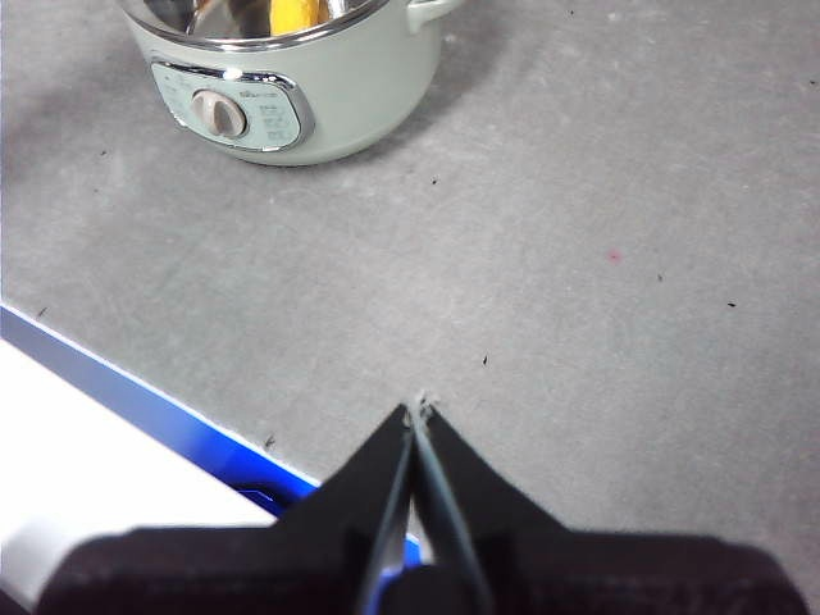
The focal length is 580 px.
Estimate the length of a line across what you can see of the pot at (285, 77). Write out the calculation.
Actual span ≈ 21.2 cm
Edges: (155, 83), (431, 83)
Span in pixels = 431 - 155 = 276 px
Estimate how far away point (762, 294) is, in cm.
42.6
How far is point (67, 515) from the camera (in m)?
0.38
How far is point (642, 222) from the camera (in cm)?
45.7
